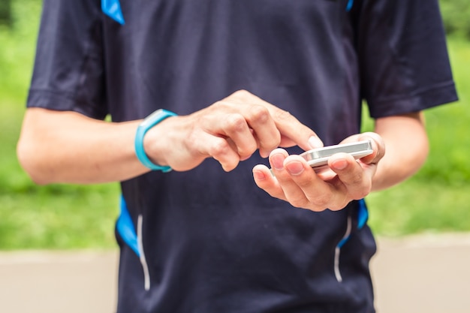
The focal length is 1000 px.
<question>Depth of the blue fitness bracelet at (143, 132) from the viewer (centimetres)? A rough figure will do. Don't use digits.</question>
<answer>One hundred twenty centimetres.</answer>
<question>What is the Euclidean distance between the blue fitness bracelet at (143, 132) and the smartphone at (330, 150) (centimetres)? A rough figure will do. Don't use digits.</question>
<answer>Twenty-six centimetres.</answer>
